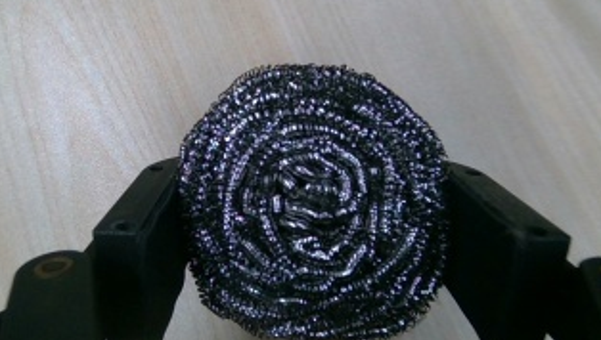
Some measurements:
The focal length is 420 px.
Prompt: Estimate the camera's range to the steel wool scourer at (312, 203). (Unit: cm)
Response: Approximately 8.0 centimetres.

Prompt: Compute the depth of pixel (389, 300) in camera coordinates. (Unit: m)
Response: Approximately 0.083 metres.

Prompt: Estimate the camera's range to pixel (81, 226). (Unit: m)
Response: Approximately 0.120 metres.

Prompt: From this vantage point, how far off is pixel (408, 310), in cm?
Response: Approximately 8.3 centimetres.

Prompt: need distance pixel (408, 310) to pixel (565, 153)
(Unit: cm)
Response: Approximately 8.5 centimetres.

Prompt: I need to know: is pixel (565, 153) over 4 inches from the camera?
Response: Yes.

